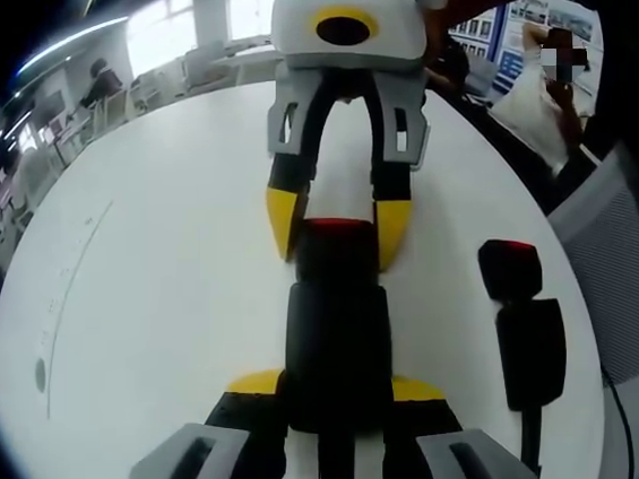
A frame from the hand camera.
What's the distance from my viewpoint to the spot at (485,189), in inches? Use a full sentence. The z-distance from the camera to the spot at (485,189) is 8.8 inches.
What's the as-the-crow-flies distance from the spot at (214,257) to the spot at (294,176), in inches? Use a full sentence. The estimated distance from the spot at (294,176) to the spot at (214,257) is 3.5 inches.
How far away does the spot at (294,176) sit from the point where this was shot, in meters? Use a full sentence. Measured from the camera, the spot at (294,176) is 0.146 meters away.
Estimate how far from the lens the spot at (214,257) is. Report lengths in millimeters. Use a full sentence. From where the picture was taken, the spot at (214,257) is about 173 millimeters away.
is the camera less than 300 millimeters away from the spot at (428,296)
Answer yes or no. yes
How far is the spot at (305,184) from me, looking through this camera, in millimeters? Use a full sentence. In this image, the depth of the spot at (305,184) is roughly 152 millimeters.
